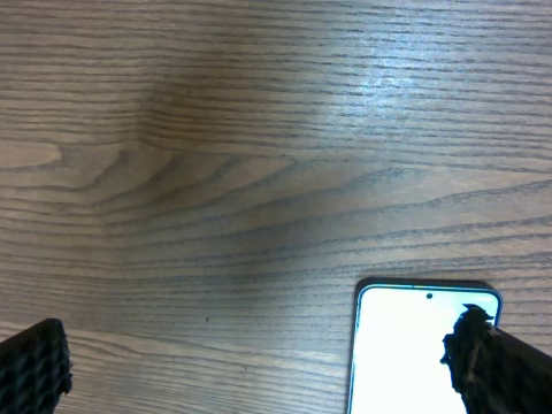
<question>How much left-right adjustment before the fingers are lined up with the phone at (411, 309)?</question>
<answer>9.3cm to the right</answer>
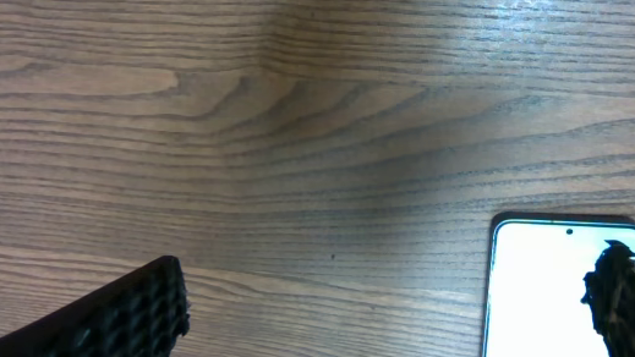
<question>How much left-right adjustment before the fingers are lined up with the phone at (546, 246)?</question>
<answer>9.1cm to the right</answer>
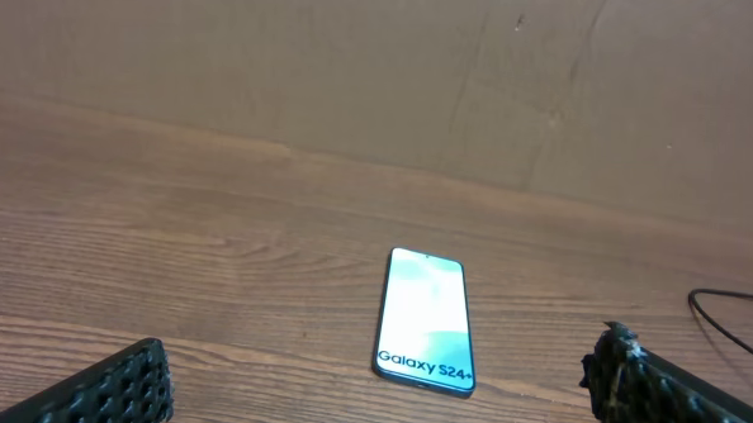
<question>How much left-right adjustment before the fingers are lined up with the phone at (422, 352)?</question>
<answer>4.0cm to the right</answer>
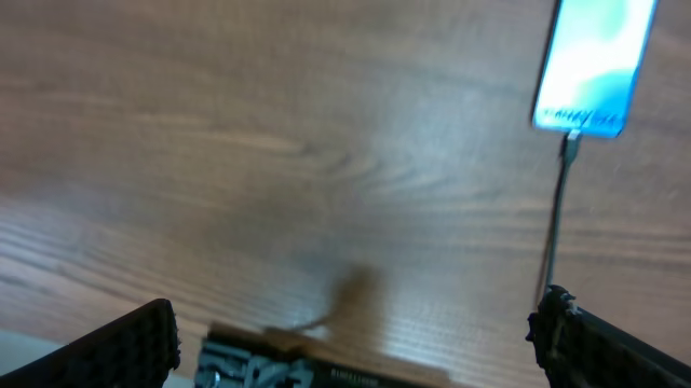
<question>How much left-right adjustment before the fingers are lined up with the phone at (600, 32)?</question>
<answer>21.4cm to the right</answer>
